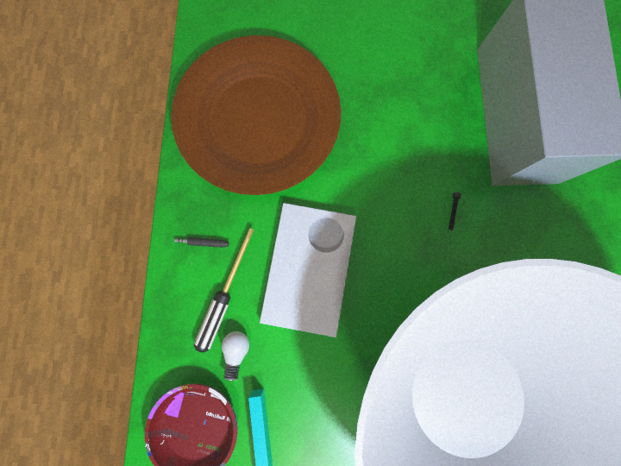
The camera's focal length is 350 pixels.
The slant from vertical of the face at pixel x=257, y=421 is 90 deg.
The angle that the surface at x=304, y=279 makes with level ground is 0 deg.
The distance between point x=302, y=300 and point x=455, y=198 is 18.7 centimetres.
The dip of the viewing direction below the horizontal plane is 82 deg.
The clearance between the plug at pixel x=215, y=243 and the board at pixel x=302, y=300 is 4.7 centimetres.
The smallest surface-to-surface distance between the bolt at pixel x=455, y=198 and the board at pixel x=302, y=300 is 9.5 centimetres.
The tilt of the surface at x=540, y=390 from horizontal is 58 deg.
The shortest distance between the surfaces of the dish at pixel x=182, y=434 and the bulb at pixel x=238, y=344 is 1.1 centimetres.
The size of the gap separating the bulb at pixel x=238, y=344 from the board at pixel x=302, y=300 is 1.7 centimetres.
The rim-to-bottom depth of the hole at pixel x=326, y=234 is 0.6 centimetres.
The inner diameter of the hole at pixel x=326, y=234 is 3.6 centimetres.
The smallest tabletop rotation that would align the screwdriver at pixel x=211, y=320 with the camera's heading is 21 deg.
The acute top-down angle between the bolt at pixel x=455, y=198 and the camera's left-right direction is 77 deg.
